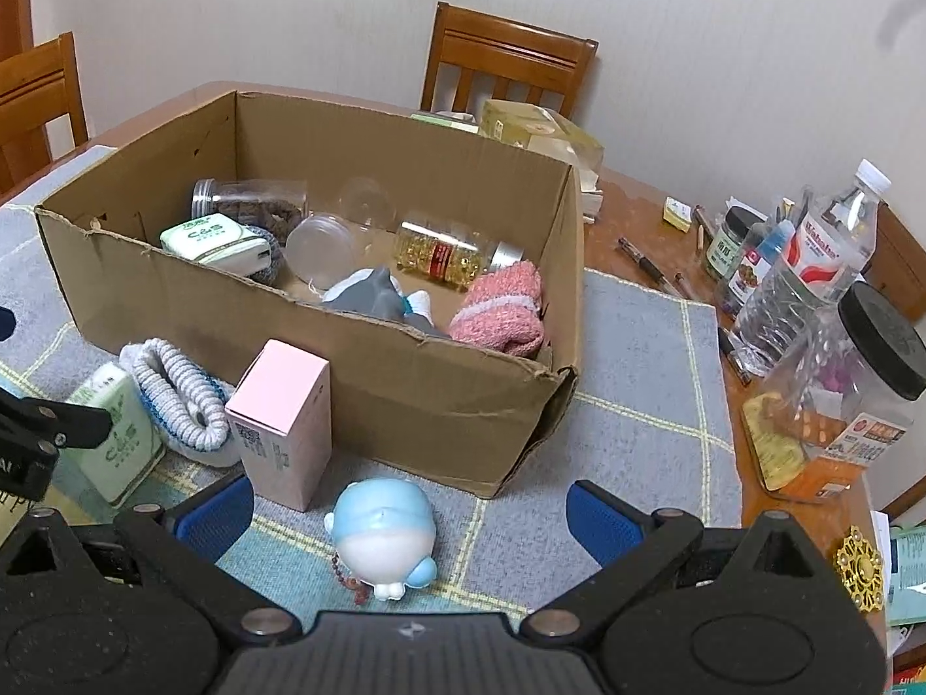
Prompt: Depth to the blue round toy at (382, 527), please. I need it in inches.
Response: 7.6 inches

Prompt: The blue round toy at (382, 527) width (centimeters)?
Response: 4.6 centimeters

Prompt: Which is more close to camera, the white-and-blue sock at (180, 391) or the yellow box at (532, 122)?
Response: The white-and-blue sock

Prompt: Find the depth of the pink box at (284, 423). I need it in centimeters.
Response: 17.7 centimeters

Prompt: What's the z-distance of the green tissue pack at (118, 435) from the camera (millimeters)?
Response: 198 millimeters

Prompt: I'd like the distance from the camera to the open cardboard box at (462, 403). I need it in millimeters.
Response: 198 millimeters

